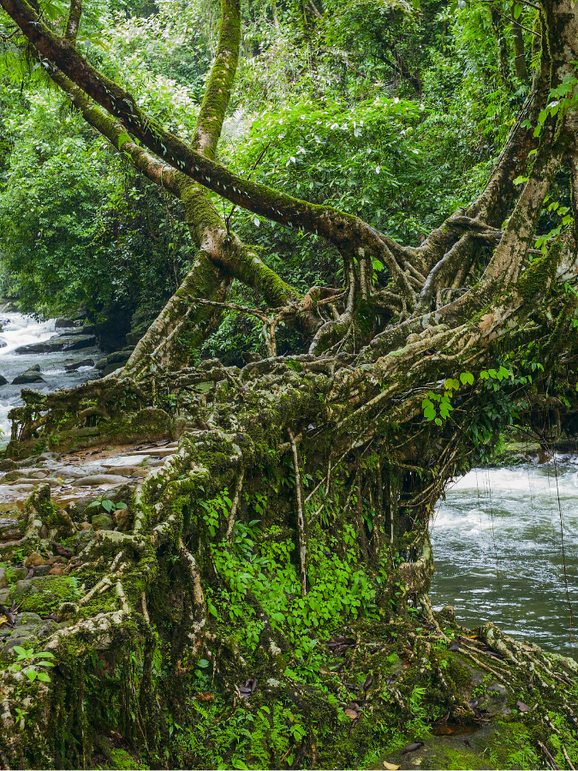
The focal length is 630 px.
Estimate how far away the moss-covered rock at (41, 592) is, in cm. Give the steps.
Opposite edges: (10, 598), (76, 588)
Physical size ~ 31.7 cm
Size in the image = sqrt((76 - 10)**2 + (598 - 588)**2) = 67 px
Distance from the camera = focal length * physical size / size in the image = 630 * 31.7 / 67 = 298.1 cm
